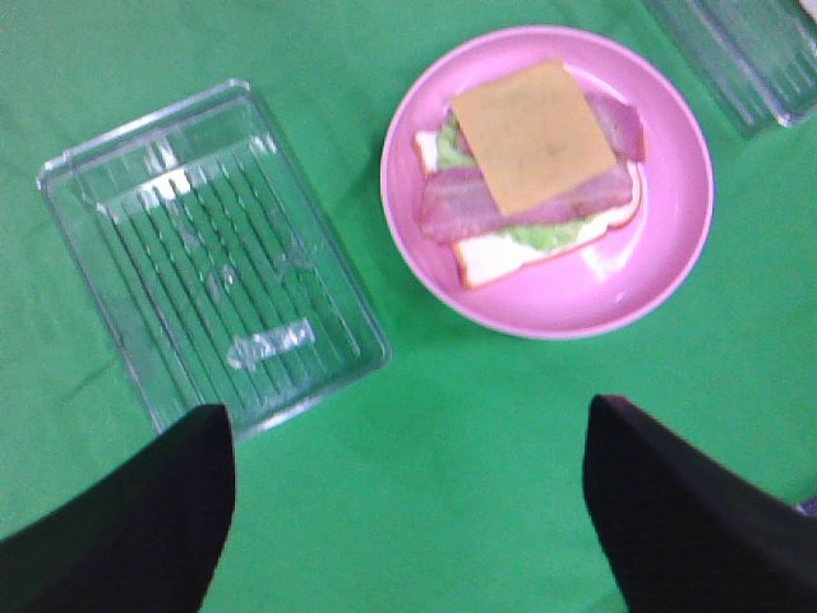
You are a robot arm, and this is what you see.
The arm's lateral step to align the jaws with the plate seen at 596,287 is 0.13m right.
